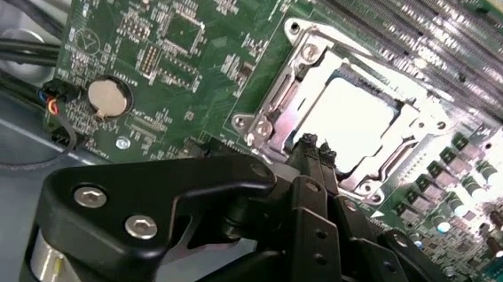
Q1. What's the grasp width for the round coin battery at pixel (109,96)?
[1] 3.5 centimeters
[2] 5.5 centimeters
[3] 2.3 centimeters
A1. [3] 2.3 centimeters

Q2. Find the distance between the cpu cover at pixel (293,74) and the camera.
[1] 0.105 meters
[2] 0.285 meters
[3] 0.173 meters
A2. [3] 0.173 meters

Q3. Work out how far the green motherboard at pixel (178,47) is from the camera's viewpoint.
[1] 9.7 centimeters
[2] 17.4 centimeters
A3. [2] 17.4 centimeters

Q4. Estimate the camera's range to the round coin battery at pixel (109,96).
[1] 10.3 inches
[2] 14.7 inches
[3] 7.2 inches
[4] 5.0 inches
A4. [3] 7.2 inches

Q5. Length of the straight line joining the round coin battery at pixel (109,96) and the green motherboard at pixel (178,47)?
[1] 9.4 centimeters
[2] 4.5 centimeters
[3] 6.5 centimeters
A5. [2] 4.5 centimeters

